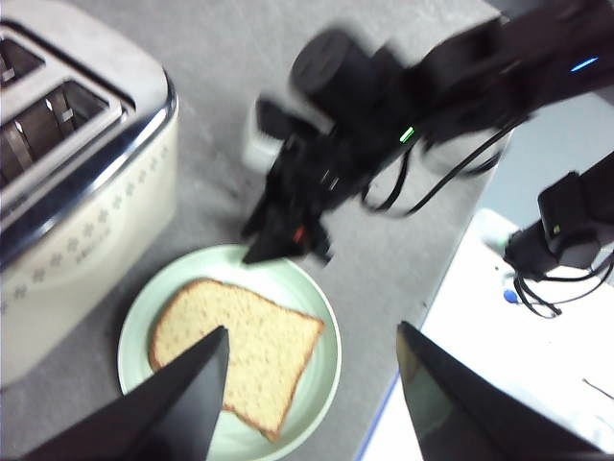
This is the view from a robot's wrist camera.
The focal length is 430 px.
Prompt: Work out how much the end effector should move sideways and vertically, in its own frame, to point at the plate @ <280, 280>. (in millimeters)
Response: 37 mm to the left and 143 mm down

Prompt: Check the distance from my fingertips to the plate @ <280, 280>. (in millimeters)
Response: ~347 mm

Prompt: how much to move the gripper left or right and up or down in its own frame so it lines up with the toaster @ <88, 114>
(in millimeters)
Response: 162 mm to the left and 39 mm up

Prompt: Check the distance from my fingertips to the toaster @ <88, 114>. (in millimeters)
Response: ~273 mm

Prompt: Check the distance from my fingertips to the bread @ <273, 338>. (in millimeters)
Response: ~322 mm

